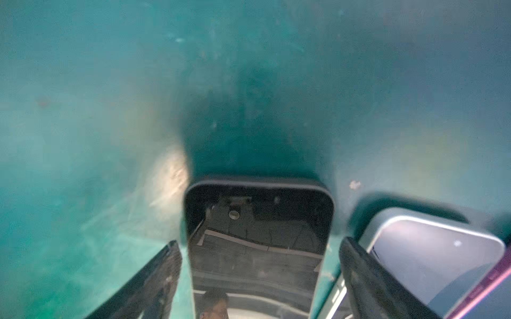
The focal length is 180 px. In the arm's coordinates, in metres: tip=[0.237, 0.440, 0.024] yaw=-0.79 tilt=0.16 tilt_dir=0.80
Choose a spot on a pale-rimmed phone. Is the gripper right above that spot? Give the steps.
Pale-rimmed phone: at (431, 262)
Where the gripper would land: (255, 249)
Gap right in the image ≈ 0.105 m
Gap up in the image ≈ -0.019 m
Image right, in the arm's axes = (cos(yaw), sin(yaw)) = (cos(-0.79), sin(-0.79)) = (0.704, -0.710)
Image up, in the arm's axes = (-sin(yaw), cos(yaw)) = (0.710, 0.704)
Move = gap right · image right + gap up · image up = 0.105 · (0.704, -0.710) + (-0.019) · (0.710, 0.704) = (0.060, -0.088) m
Goal = tip + move = (0.237, 0.440) + (0.060, -0.088) = (0.297, 0.352) m
Distance to move = √(0.060² + (-0.088)²) = 0.107 m
Lined up (within 0.02 m)? 0.107 ≥ 0.02, so no
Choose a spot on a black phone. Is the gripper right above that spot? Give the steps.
Black phone: at (257, 262)
Where the gripper would land: (255, 249)
Gap right in the image ≈ 0.001 m
Gap up in the image ≈ -0.008 m
Image right, in the arm's axes = (cos(yaw), sin(yaw)) = (cos(-0.79), sin(-0.79)) = (0.704, -0.710)
Image up, in the arm's axes = (-sin(yaw), cos(yaw)) = (0.710, 0.704)
Move = gap right · image right + gap up · image up = 0.001 · (0.704, -0.710) + (-0.008) · (0.710, 0.704) = (-0.005, -0.006) m
Goal = tip + move = (0.237, 0.440) + (-0.005, -0.006) = (0.232, 0.434) m
Distance to move = √((-0.005)² + (-0.006)²) = 0.008 m
Lined up (within 0.02 m)? 0.008 < 0.02, so yes
